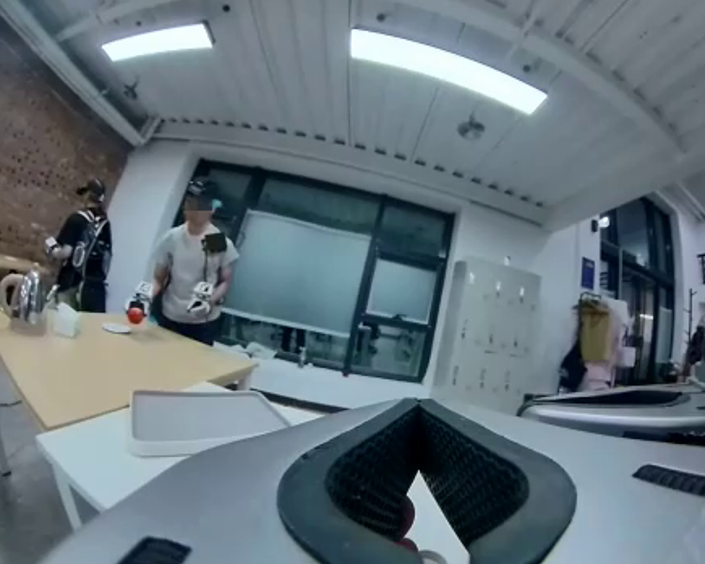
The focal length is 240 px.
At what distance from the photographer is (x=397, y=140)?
226.5 cm

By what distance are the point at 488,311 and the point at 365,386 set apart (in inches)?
57.33

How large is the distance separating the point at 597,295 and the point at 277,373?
12.492 ft

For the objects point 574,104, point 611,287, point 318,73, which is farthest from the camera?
point 611,287

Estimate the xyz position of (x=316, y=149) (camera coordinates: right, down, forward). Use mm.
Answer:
(-447, -1468, 2614)

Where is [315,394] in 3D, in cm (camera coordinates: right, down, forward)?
(-41.1, 114.3, 244.5)

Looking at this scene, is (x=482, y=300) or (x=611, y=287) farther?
(x=611, y=287)

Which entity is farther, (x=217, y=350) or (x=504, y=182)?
(x=504, y=182)

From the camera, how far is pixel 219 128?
268.0cm

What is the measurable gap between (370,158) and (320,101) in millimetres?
825

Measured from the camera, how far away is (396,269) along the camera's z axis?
9.449ft

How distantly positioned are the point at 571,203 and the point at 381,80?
2429mm

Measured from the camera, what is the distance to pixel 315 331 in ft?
9.32

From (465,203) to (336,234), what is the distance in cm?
159.6

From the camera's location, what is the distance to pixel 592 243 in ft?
8.12

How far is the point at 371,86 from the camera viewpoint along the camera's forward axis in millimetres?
1687

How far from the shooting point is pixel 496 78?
0.94 meters

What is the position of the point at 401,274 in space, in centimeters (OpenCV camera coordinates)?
(57.2, -8.7, 287.4)

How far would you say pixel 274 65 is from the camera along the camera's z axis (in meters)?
1.68

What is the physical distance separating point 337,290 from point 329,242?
1.917 ft

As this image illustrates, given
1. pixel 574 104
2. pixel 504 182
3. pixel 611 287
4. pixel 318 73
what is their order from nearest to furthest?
1. pixel 574 104
2. pixel 318 73
3. pixel 504 182
4. pixel 611 287

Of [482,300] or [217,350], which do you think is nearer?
[217,350]

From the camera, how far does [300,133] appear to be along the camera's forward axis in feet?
8.48
